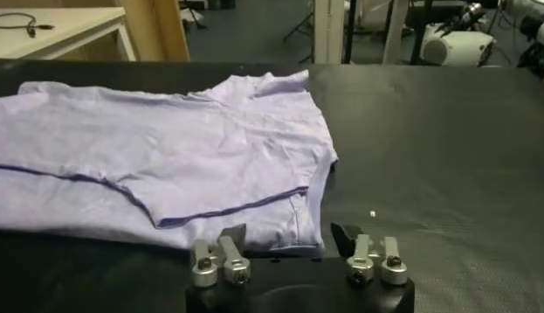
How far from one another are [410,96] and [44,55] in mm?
992

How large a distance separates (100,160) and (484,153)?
459 millimetres

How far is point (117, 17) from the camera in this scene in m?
1.134

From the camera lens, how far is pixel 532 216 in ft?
0.860

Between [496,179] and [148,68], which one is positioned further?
[148,68]

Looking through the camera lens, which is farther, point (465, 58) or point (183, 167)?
point (465, 58)

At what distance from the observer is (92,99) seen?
18.77 inches

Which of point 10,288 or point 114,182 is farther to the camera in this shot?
point 114,182

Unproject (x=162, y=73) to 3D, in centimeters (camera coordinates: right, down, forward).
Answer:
(-21.7, -16.6, 57.9)

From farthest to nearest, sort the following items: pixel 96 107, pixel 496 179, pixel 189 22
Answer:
pixel 189 22, pixel 96 107, pixel 496 179

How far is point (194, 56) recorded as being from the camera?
2.995 meters

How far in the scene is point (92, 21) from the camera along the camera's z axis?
1.025 m

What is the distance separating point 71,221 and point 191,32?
383.9cm

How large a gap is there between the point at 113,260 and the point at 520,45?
364.1cm

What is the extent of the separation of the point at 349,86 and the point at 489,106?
0.205 metres

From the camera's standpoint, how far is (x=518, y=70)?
501 millimetres

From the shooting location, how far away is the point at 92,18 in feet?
3.436

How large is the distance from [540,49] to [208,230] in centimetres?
204.0

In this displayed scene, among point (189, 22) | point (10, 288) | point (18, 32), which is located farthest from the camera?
point (189, 22)

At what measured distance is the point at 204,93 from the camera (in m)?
0.466

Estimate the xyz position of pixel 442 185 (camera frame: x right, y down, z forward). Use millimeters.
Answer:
(180, 31, 299)

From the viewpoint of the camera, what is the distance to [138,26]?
2013mm

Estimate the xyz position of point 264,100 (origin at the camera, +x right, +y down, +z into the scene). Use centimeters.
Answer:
(-1.2, -8.8, 45.3)
